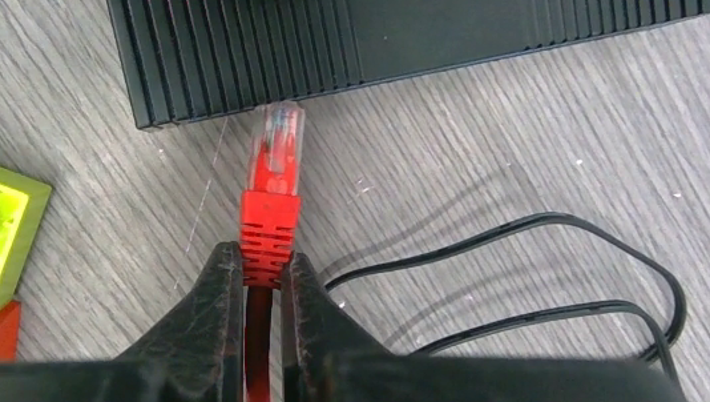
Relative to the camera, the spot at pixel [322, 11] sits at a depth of 0.122 metres.
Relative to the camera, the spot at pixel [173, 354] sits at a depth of 0.079 metres.
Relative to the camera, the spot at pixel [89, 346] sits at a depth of 0.144 metres.
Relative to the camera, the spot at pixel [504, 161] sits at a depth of 0.165 metres.
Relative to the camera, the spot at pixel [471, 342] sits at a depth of 0.171 metres.
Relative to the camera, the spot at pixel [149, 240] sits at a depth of 0.145 metres.
